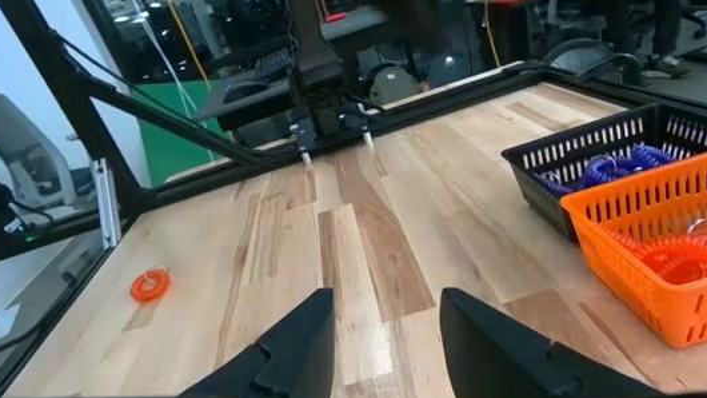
1. how far the black basket at pixel [687, 134] from gripper fingers
39.1cm
